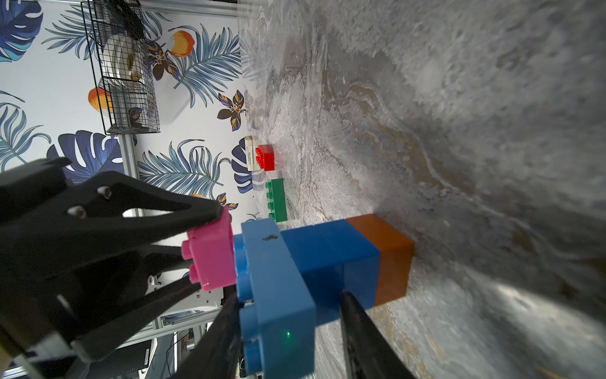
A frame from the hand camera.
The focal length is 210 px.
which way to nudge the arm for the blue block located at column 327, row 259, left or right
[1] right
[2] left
[1] right
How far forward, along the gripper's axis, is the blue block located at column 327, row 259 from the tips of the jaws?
0.5 cm
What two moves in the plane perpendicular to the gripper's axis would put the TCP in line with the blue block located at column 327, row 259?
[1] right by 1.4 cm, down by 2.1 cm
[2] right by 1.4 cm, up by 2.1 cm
[2] right by 1.4 cm, up by 2.1 cm
